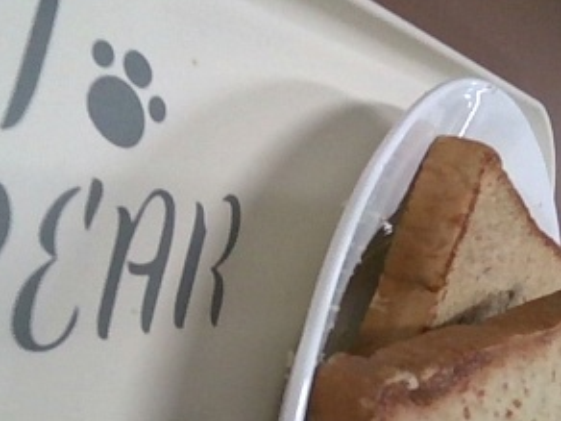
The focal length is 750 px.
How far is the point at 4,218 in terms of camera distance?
0.409 ft

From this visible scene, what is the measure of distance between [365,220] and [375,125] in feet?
0.182

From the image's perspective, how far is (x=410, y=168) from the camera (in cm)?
19.6

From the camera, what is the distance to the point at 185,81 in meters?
0.160

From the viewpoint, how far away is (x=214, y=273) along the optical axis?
6.62 inches

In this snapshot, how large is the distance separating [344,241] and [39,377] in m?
0.068

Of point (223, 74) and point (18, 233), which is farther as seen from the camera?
point (223, 74)

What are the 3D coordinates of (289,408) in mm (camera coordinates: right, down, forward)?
(2, 39, 144)

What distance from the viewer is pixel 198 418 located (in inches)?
6.45

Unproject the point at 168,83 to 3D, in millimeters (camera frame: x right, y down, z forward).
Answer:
(-22, -25, 155)

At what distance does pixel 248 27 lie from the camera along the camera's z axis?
178 millimetres

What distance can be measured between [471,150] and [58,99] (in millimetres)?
103

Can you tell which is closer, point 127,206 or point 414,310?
point 127,206

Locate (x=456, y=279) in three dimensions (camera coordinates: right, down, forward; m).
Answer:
(0.044, 0.017, 0.182)

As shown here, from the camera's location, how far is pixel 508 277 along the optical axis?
0.206 m

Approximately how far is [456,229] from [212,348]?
66mm

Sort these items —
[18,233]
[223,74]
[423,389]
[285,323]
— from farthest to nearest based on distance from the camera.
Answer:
[285,323] > [223,74] > [423,389] > [18,233]

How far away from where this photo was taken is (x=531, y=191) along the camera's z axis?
10.40 inches

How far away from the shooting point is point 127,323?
146 mm

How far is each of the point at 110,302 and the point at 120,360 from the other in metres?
0.012

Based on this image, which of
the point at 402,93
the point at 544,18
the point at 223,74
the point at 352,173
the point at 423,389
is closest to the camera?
the point at 423,389

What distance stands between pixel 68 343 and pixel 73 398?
0.41 inches

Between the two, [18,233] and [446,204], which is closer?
[18,233]
